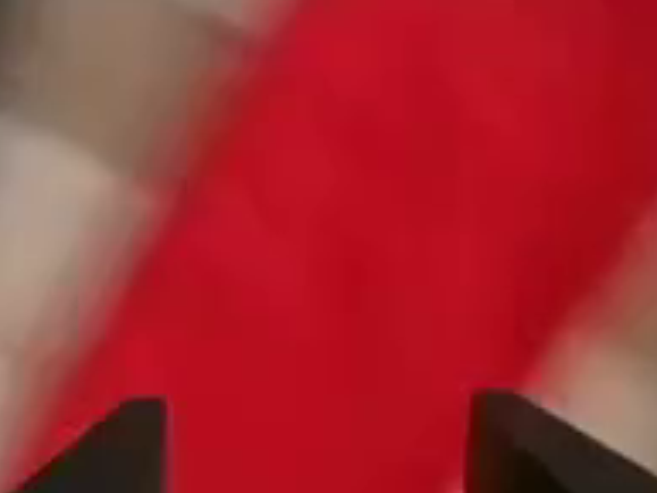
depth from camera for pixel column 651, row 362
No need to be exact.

31 centimetres.

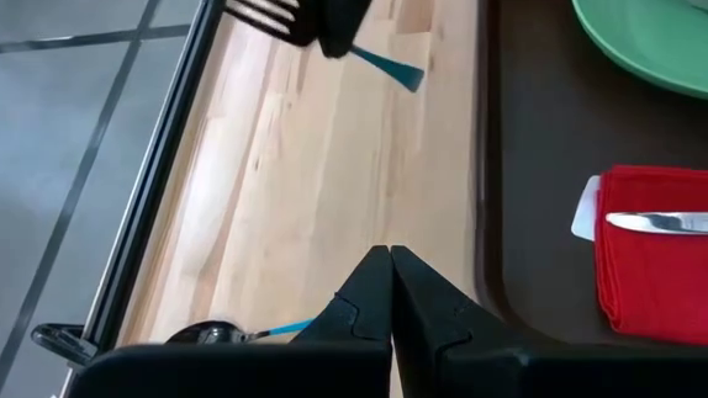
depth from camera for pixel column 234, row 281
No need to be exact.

37 centimetres.

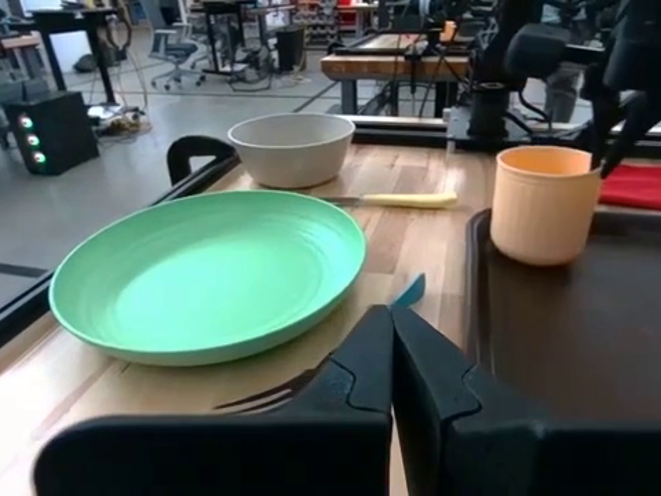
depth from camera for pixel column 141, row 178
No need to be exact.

307 centimetres.

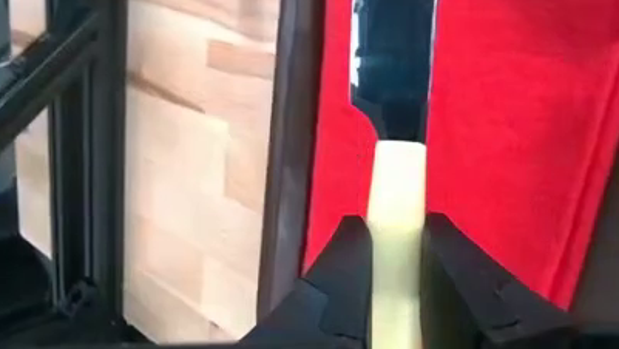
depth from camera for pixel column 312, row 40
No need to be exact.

22 centimetres.

